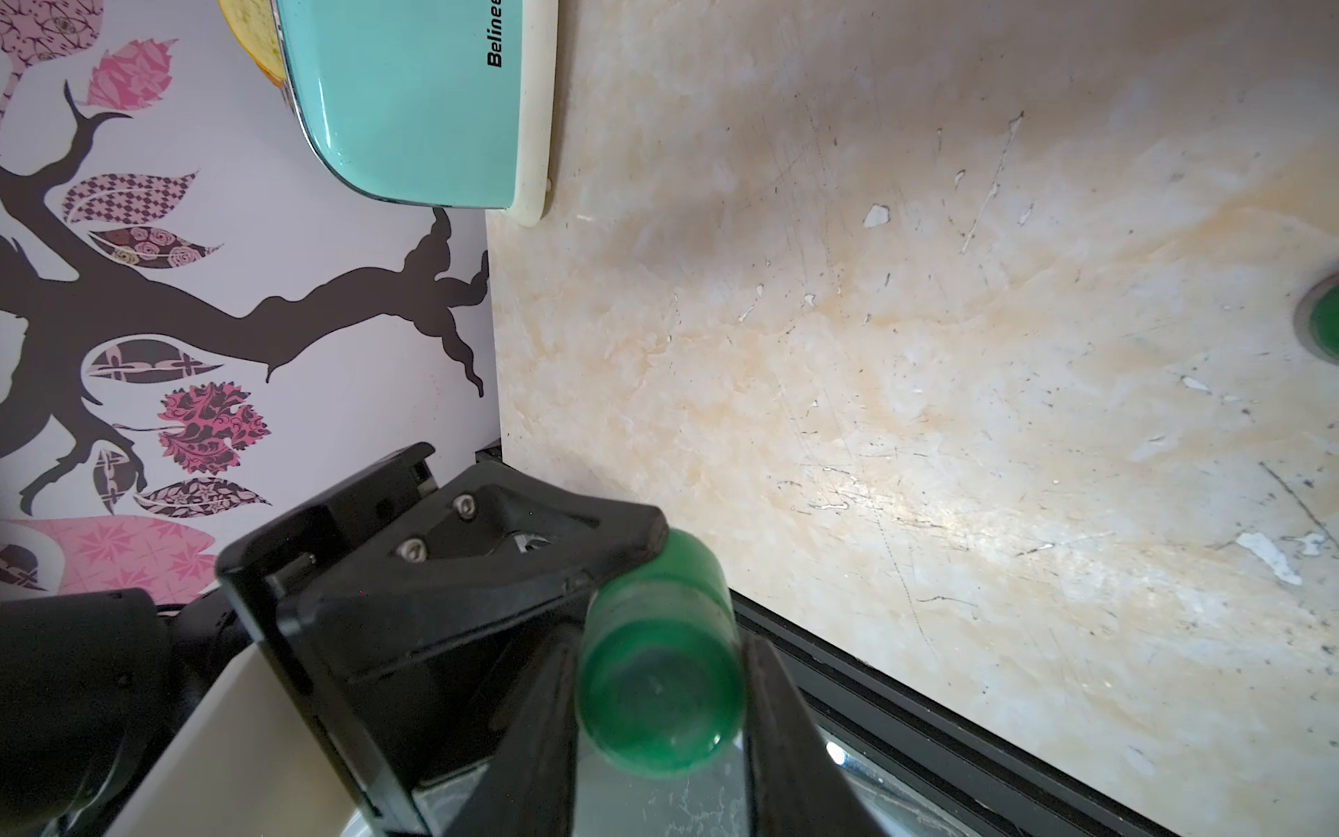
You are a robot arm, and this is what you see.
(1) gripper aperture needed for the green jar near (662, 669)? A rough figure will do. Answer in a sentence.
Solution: To grasp the green jar near (662, 669), the gripper must open about 30 millimetres.
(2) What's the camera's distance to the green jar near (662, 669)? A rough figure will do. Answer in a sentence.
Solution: The distance from the camera to the green jar near (662, 669) comes out to 86 millimetres.
